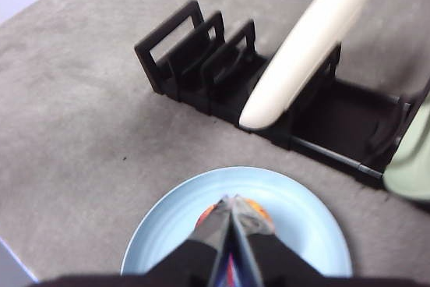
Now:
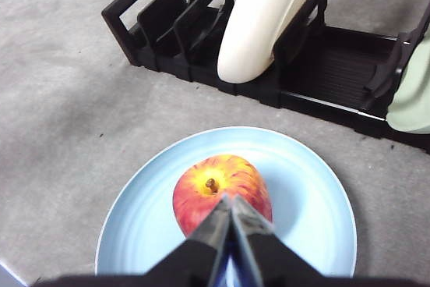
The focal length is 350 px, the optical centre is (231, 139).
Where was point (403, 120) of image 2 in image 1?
[399, 180]
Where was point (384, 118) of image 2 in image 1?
[382, 172]
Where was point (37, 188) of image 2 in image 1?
[63, 203]
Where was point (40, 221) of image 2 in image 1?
[66, 235]
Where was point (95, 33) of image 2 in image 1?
[121, 55]
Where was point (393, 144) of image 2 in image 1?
[388, 196]
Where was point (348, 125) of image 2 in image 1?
[350, 173]
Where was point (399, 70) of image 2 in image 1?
[398, 137]
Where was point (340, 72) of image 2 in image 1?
[345, 122]
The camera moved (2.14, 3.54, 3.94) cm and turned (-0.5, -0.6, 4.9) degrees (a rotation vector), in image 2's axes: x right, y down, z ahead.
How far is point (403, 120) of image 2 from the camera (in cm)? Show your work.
Same point in image 1: (399, 180)
Lens distortion: small
With the camera's turn undone = (399, 180) rotated by (0.5, 0.6, -4.9) degrees = (406, 162)
Shift in y = 162 - 120 = 42 px
Pixels from centre = 162 - 139 = 23 px
Depth = (focal length * move down - pixels from centre * move ahead) / shift = (350 * 3.54 - 23 * 3.94) / 42 = (1239 - 90.62) / 42 = 1148.38 / 42 = 27.3 cm
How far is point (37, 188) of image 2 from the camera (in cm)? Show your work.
Same point in image 1: (63, 203)
Lens distortion: small
With the camera's turn undone = (63, 203) rotated by (0.5, 0.6, -4.9) degrees = (74, 213)
Shift in x = 74 - 37 = 37 px
Pixels from centre = 74 - 231 = -157 px
Depth = (focal length * move right - pixels from centre * move ahead) / shift = (350 * 2.14 - (-157) * 3.94) / 37 = (749 - (-618.58)) / 37 = 1367.58 / 37 = 37.0 cm
